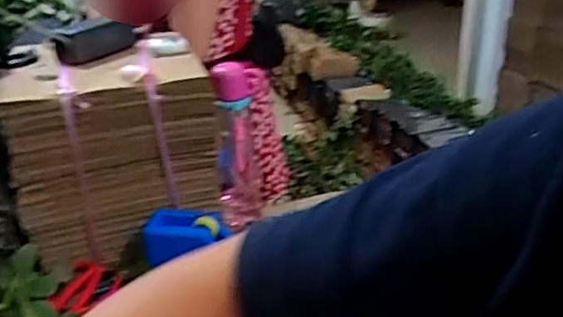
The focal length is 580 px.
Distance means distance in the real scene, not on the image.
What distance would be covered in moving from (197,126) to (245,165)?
17.4cm

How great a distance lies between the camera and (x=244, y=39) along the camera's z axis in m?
1.676

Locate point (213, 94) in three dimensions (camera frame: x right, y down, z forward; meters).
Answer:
(-0.101, -0.095, 0.868)

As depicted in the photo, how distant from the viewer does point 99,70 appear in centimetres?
87.5

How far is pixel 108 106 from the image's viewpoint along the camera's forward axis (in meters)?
0.810

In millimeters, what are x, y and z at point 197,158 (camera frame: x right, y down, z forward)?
(-127, -1, 889)

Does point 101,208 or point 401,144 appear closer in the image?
point 101,208

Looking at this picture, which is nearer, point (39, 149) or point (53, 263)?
point (39, 149)

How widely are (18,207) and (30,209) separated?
0.015 m

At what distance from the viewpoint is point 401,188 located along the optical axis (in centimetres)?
27.4

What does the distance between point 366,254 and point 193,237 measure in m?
0.600

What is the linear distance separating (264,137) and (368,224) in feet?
5.019

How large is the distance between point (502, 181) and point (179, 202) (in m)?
0.729

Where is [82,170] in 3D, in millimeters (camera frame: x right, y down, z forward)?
(-284, 17, 837)

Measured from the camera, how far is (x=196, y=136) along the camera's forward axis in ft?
2.851

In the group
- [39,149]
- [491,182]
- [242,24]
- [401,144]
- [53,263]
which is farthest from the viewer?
[401,144]

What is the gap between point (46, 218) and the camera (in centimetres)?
85.7

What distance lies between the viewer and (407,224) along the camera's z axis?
0.851ft

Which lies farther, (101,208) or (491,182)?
(101,208)

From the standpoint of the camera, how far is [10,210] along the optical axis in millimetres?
834

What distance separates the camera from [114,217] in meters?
0.891

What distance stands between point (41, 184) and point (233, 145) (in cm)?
29.1

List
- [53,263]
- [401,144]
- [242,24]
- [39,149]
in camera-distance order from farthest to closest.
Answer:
1. [401,144]
2. [242,24]
3. [53,263]
4. [39,149]
